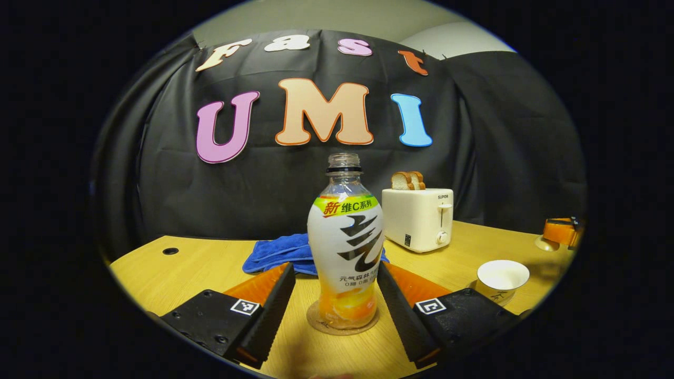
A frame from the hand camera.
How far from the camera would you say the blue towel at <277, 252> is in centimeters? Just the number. 28.8
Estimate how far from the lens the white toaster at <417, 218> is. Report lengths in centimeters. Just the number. 32.0
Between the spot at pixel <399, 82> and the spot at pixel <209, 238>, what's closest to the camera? spot at pixel <209, 238>
